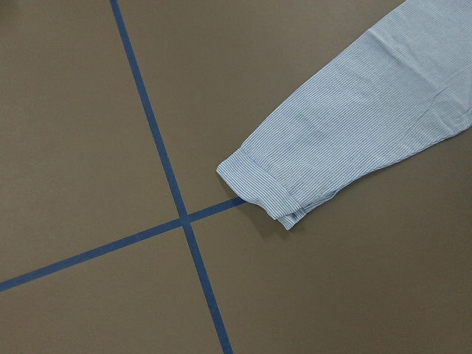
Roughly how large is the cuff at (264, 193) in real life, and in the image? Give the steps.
Physical size ≈ 11.3 cm
Edges: (226, 159), (296, 222)
Size in pixels = √((296 - 226)² + (222 - 159)²) = 94 px
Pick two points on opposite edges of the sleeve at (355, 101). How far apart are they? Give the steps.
Physical size ≈ 15.5 cm
Edges: (327, 65), (401, 160)
Size in pixels = √((401 - 327)² + (160 - 65)²) = 120 px
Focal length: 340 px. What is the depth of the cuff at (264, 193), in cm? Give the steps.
Distance = focal length × physical size / size in pixels = 340 × 11.3 / 94 = 40.9 cm
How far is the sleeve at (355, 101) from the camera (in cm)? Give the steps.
Distance = focal length × physical size / size in pixels = 340 × 15.5 / 120 = 43.9 cm
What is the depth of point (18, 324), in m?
0.38
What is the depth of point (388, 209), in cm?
40.8
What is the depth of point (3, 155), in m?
0.43
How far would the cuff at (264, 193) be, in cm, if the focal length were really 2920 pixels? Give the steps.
Distance = focal length × physical size / size in pixels = 2920 × 11.3 / 94 = 351.0 cm
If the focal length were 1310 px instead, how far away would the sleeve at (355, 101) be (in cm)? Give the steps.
Distance = focal length × physical size / size in pixels = 1310 × 15.5 / 120 = 169.2 cm
